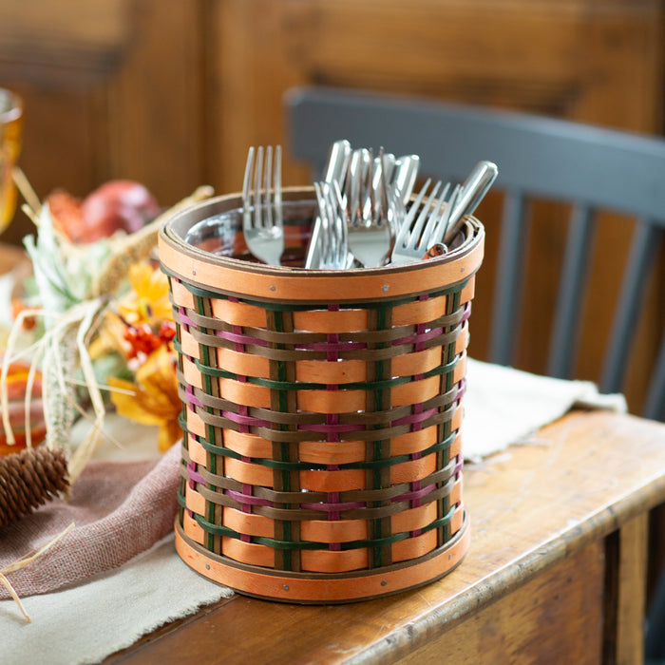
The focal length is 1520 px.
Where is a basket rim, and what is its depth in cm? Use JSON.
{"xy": [298, 275], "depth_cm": 79.2}
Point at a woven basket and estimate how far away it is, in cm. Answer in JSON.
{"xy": [316, 410], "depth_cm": 81.9}
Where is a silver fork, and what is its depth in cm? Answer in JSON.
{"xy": [263, 205], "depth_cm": 94.4}
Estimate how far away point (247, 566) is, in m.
0.865
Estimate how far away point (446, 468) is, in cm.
86.9
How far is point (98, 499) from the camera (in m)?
0.973
